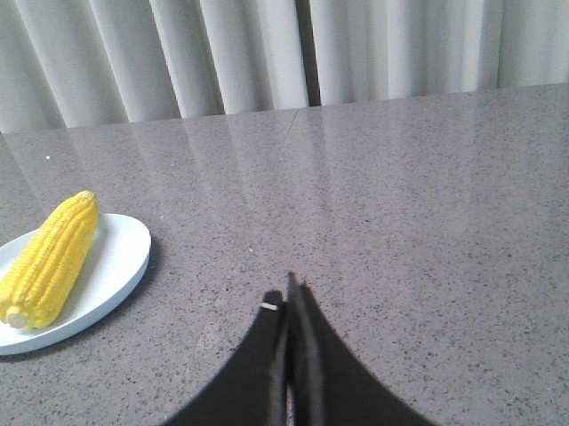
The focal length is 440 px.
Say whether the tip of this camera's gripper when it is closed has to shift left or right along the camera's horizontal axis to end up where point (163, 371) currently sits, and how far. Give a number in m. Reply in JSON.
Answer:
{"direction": "left", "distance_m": 0.087}

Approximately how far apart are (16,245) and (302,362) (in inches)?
18.90

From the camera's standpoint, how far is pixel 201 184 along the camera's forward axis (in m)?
0.56

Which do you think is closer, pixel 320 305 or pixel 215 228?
pixel 320 305

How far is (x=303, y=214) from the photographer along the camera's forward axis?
0.46 meters

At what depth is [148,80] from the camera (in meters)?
0.81

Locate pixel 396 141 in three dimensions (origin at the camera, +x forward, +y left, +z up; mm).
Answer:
(584, -152, 82)

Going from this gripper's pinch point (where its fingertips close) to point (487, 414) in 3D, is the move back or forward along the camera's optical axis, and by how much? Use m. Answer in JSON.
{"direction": "forward", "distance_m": 0.134}

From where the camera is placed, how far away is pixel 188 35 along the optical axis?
0.76 meters

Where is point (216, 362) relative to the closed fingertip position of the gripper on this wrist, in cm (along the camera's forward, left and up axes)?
(19.5, 4.9, -8.1)

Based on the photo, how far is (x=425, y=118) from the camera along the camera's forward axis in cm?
63.5

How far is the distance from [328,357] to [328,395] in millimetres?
12

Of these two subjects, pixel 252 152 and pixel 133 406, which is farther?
pixel 252 152

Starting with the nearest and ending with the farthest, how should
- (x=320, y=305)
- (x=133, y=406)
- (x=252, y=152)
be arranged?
(x=133, y=406), (x=320, y=305), (x=252, y=152)

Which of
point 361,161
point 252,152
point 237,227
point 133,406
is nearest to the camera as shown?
point 133,406

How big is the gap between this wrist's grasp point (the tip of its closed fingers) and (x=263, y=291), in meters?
0.26

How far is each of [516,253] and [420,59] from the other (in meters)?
0.45

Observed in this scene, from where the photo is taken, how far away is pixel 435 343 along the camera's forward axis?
0.30 metres

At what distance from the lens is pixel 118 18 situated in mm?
752

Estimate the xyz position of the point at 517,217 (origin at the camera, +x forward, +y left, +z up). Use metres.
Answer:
(0.401, -0.214, -0.014)

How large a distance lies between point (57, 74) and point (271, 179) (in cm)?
53.1

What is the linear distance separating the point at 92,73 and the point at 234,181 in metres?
0.46

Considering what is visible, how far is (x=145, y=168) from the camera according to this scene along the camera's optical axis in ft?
2.09

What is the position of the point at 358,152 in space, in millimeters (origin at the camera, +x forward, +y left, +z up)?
(573, -101, 66)

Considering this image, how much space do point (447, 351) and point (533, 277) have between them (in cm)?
10.3

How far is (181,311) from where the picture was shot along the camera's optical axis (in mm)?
363

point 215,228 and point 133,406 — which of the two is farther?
point 215,228
